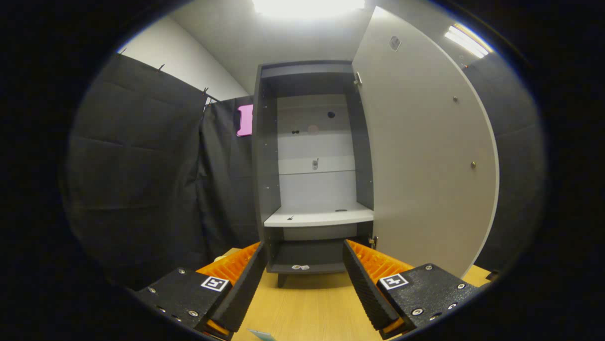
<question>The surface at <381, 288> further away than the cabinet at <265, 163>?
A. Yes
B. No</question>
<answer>B. No</answer>
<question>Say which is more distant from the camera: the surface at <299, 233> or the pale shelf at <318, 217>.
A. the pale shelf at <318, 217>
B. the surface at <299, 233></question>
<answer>B. the surface at <299, 233></answer>
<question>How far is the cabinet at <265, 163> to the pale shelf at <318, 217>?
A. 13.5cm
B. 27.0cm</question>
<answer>B. 27.0cm</answer>
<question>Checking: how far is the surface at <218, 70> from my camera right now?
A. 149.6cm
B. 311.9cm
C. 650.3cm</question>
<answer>A. 149.6cm</answer>
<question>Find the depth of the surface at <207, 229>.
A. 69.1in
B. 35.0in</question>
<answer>B. 35.0in</answer>
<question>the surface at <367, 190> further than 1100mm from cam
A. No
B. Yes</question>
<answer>A. No</answer>
